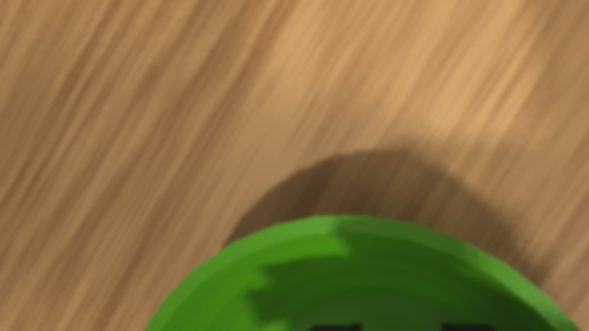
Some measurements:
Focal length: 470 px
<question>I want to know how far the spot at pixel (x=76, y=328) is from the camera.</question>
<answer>14.5 centimetres</answer>
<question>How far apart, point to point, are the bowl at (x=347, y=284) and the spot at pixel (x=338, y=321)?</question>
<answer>1.1 centimetres</answer>
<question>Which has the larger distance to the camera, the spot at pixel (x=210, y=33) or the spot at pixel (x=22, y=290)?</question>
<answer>The spot at pixel (x=22, y=290)</answer>
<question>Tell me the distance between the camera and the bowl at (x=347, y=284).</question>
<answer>10.7 centimetres</answer>
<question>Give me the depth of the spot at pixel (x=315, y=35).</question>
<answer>11.4 centimetres</answer>
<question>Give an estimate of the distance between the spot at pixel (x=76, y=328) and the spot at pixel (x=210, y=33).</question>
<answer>8.7 centimetres</answer>
